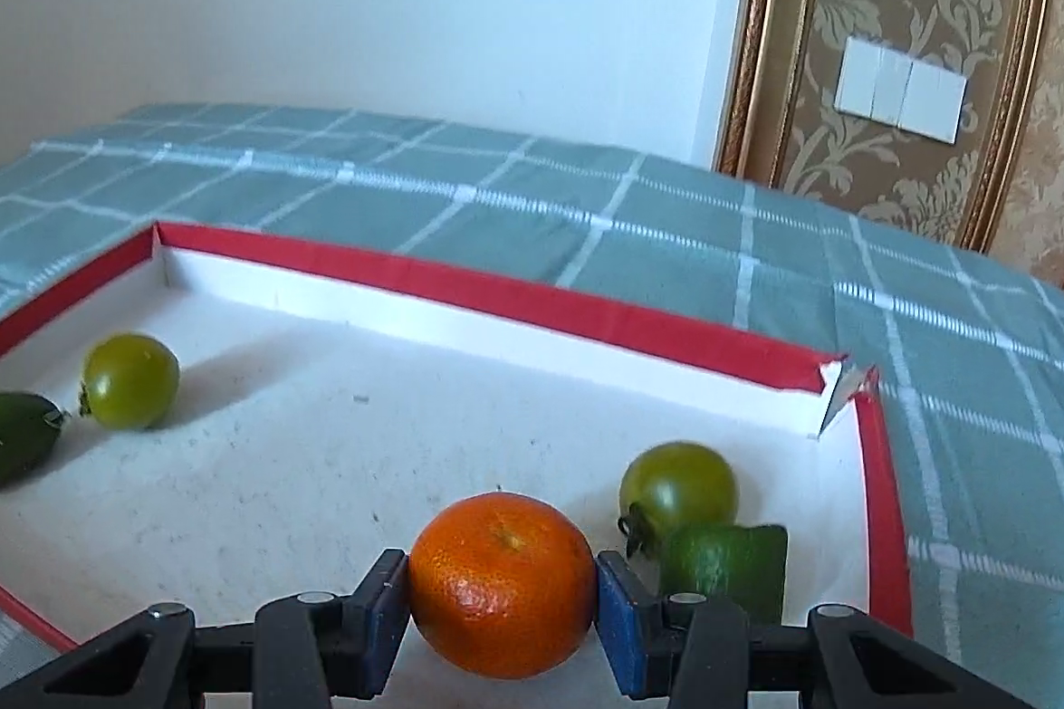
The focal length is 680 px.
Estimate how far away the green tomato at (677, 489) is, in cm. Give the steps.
True size ≈ 3.5 cm
Opposite edges: (618, 519), (729, 464)
Apparent size = √((729 - 618)² + (519 - 464)²) = 124 px
Depth = focal length · true size / apparent size = 680 · 3.5 / 124 = 19.2 cm
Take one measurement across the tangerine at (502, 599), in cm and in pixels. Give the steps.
True size ≈ 3.7 cm
Opposite edges: (502, 492), (502, 679)
Apparent size = 679 - 492 = 187 px
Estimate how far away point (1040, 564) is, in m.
0.194
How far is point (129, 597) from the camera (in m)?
0.163
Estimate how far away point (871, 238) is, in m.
0.436
